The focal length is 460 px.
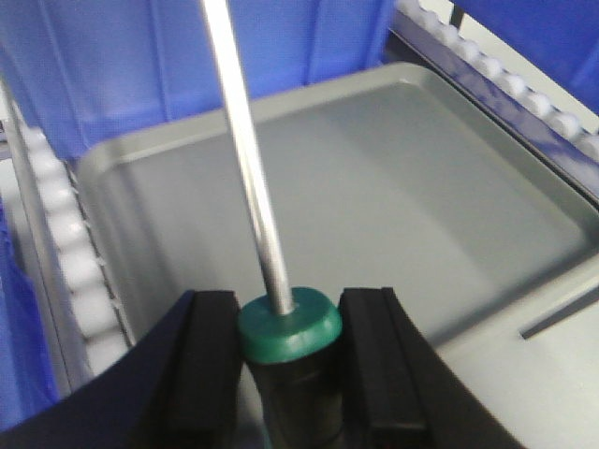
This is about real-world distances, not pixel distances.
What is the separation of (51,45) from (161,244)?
0.493 feet

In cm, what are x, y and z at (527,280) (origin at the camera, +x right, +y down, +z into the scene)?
(16.9, 5.5, 33.2)

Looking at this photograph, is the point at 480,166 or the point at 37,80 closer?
the point at 37,80

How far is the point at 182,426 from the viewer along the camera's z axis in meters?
0.07

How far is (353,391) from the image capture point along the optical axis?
0.284 feet

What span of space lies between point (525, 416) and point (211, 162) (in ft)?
0.92

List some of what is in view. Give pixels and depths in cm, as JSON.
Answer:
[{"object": "tray", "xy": [421, 187], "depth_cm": 38.0}]

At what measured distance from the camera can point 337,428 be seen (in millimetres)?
109

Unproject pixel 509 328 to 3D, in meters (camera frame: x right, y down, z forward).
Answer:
(0.146, 0.083, 0.309)

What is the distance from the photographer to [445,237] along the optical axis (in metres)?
0.35

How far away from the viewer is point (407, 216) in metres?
0.36

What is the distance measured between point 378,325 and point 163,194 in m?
0.29

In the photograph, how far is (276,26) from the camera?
0.38 m

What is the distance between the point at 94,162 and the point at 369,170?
0.22 m

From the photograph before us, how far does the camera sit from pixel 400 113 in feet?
1.44

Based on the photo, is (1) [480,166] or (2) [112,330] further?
(1) [480,166]

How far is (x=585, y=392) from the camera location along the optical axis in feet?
0.96

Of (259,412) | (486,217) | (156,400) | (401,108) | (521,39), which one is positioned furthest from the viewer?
(521,39)
